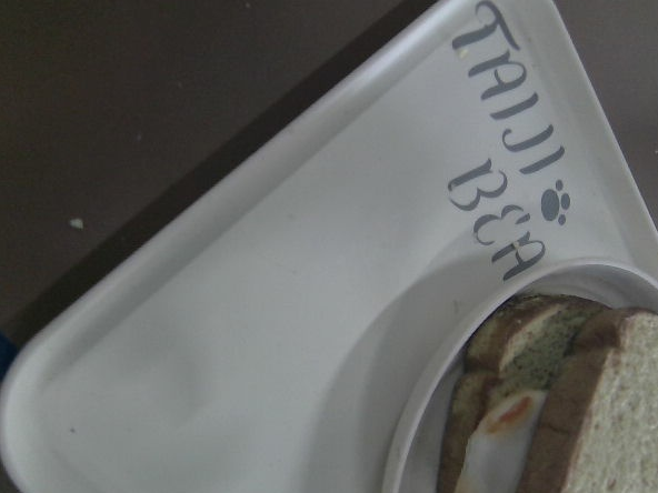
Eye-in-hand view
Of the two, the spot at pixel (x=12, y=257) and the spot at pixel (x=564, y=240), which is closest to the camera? spot at pixel (x=12, y=257)
